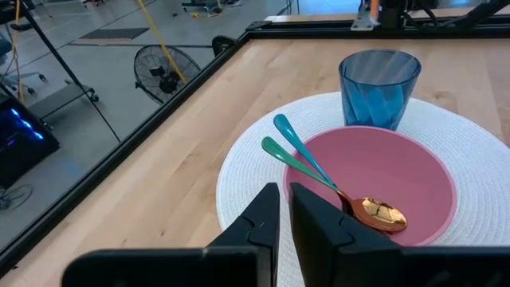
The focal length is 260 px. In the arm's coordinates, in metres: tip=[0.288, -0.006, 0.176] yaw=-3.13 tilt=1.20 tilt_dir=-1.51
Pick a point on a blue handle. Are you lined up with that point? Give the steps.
Blue handle: pixel (280, 120)
Going straight down, the gripper lands: below the picture
Gap right in the picture ≈ 0.005 m
Gap up in the picture ≈ 0.162 m
Picture right, in the arm's axes = (cos(yaw), sin(yaw)) = (cos(-3.13), sin(-3.13)) = (-1.000, -0.012)
Picture up, in the arm's axes = (-sin(yaw), cos(yaw)) = (0.012, -1.000)
Move = gap right × picture right + gap up × picture up = 0.005 × (-1.000, -0.012) + 0.162 × (0.012, -1.000) = (-0.003, -0.162) m
Target = tip + move = (0.288, -0.006) + (-0.003, -0.162) = (0.285, -0.168) m
Distance to move = √((-0.003)² + (-0.162)²) = 0.162 m
Lined up (within 0.02 m)? 0.162 ≥ 0.02, so no
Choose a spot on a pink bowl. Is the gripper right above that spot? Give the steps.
Pink bowl: pixel (379, 166)
Going straight down, the gripper lands: below the picture
Gap right in the picture ≈ 0.110 m
Gap up in the picture ≈ 0.132 m
Picture right, in the arm's axes = (cos(yaw), sin(yaw)) = (cos(-3.13), sin(-3.13)) = (-1.000, -0.012)
Picture up, in the arm's axes = (-sin(yaw), cos(yaw)) = (0.012, -1.000)
Move = gap right × picture right + gap up × picture up = 0.110 × (-1.000, -0.012) + 0.132 × (0.012, -1.000) = (-0.108, -0.133) m
Target = tip + move = (0.288, -0.006) + (-0.108, -0.133) = (0.180, -0.139) m
Distance to move = √((-0.108)² + (-0.133)²) = 0.171 m
Lined up (within 0.02 m)? 0.171 ≥ 0.02, so no
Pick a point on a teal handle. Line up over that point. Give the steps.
Teal handle: pixel (273, 148)
Going straight down, the gripper lands: below the picture
Gap right in the picture ≈ -0.006 m
Gap up in the picture ≈ 0.129 m
Picture right, in the arm's axes = (cos(yaw), sin(yaw)) = (cos(-3.13), sin(-3.13)) = (-1.000, -0.012)
Picture up, in the arm's axes = (-sin(yaw), cos(yaw)) = (0.012, -1.000)
Move = gap right × picture right + gap up × picture up = -0.006 × (-1.000, -0.012) + 0.129 × (0.012, -1.000) = (0.008, -0.129) m
Target = tip + move = (0.288, -0.006) + (0.008, -0.129) = (0.296, -0.135) m
Distance to move = √(0.008² + (-0.129)²) = 0.129 m
Lined up before the move (within 0.02 m)? 0.129 ≥ 0.02, so no
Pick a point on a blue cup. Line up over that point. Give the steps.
Blue cup: pixel (379, 72)
Going straight down, the gripper lands: below the picture
Gap right in the picture ≈ 0.138 m
Gap up in the picture ≈ 0.242 m
Picture right, in the arm's axes = (cos(yaw), sin(yaw)) = (cos(-3.13), sin(-3.13)) = (-1.000, -0.012)
Picture up, in the arm's axes = (-sin(yaw), cos(yaw)) = (0.012, -1.000)
Move = gap right × picture right + gap up × picture up = 0.138 × (-1.000, -0.012) + 0.242 × (0.012, -1.000) = (-0.135, -0.244) m
Target = tip + move = (0.288, -0.006) + (-0.135, -0.244) = (0.153, -0.250) m
Distance to move = √((-0.135)² + (-0.244)²) = 0.279 m
Lined up before the move (within 0.02 m)? 0.279 ≥ 0.02, so no
